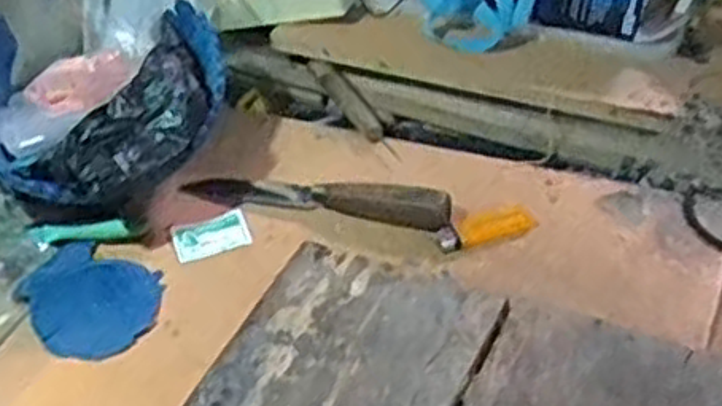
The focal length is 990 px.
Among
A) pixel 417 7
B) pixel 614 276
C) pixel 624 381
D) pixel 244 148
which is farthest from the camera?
pixel 417 7

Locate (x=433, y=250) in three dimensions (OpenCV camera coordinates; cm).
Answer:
(5.9, 3.9, 82.7)

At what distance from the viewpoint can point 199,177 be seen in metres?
0.915

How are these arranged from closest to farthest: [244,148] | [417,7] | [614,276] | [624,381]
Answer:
[624,381]
[614,276]
[244,148]
[417,7]

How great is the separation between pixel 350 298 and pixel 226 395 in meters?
0.121

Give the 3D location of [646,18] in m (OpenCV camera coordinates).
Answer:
(0.268, -0.174, 0.968)

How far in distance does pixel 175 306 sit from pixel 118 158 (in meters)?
0.132

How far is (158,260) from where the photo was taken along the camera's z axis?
2.788ft

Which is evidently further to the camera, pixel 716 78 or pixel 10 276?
pixel 716 78

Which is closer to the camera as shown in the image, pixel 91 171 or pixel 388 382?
pixel 388 382

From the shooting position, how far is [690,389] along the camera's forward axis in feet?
2.155

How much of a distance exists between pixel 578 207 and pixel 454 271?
0.129 metres

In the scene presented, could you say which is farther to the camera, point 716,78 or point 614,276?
point 716,78

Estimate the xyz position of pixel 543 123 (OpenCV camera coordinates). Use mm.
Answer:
(169, -74, 948)

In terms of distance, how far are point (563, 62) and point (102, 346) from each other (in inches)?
19.36

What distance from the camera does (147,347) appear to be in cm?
77.0

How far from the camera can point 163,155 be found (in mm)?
823

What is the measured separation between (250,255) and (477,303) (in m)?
0.216

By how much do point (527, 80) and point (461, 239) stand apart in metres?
0.201

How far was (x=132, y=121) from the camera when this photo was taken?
2.704 feet

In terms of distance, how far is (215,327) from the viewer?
0.782 meters

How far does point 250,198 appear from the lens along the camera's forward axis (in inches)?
35.11

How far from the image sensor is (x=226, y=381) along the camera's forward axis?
69.9 cm
